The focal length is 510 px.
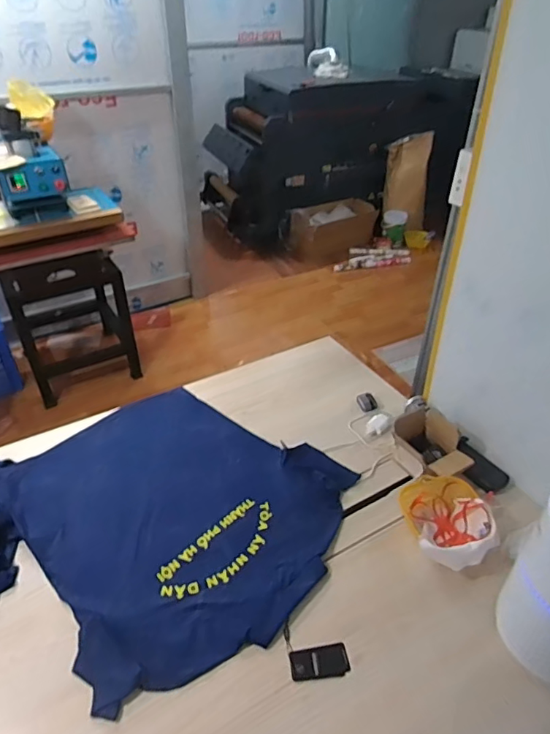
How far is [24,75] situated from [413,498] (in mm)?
2426

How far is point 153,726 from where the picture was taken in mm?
773

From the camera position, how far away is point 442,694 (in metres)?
0.803

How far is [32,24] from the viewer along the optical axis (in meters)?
2.202

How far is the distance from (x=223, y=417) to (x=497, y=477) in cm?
67.2

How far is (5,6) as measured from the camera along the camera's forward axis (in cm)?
212.7

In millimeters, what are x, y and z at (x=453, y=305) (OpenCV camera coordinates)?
(391, -133, 1114)

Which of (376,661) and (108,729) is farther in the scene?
(376,661)

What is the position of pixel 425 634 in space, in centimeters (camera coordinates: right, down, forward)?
(26.2, 46.6, 87.6)

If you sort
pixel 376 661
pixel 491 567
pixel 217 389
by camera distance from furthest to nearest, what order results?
pixel 217 389
pixel 491 567
pixel 376 661

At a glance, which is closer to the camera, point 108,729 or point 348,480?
point 108,729

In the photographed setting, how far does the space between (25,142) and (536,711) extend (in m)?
2.271

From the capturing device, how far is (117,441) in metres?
1.271

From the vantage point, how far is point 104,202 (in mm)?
2204

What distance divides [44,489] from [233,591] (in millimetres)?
502

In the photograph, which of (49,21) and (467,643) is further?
(49,21)

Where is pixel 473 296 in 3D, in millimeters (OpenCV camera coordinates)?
(413, -146, 1060)

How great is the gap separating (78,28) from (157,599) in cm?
245.9

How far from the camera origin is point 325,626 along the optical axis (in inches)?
35.31

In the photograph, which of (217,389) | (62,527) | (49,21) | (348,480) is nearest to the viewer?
(62,527)

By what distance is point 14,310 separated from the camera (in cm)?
221.2

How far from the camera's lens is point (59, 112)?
2.415 meters

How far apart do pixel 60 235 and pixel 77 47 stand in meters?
0.925
